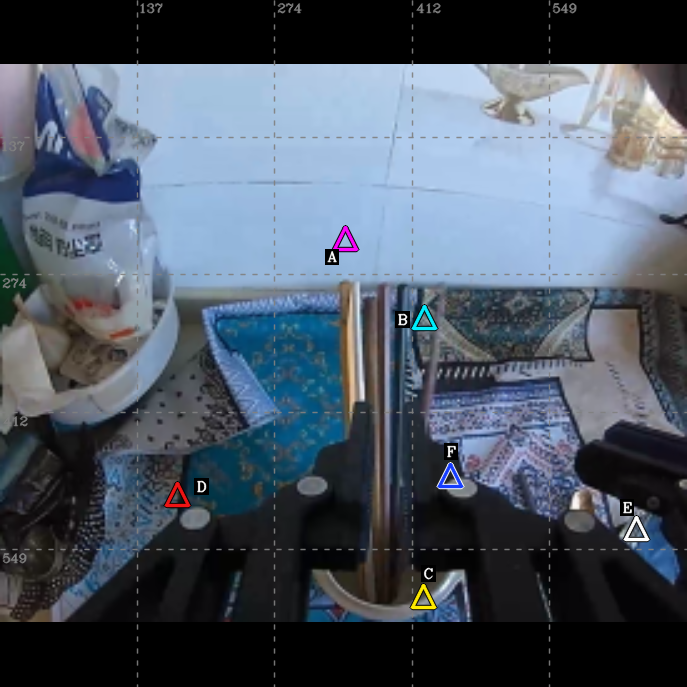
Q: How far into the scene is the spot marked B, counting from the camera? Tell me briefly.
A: Roughly 42.4 centimeters.
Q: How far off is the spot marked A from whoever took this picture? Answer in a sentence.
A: The spot marked A sits about 36.6 centimeters away.
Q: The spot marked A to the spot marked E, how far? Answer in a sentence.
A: My estimate is 42.7 centimeters.
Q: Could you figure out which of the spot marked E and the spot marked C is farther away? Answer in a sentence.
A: The farther one is the spot marked E.
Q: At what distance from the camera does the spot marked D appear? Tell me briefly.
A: Maybe 30.0 centimeters.
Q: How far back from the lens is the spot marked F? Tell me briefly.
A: Somewhere near 8.8 centimeters.
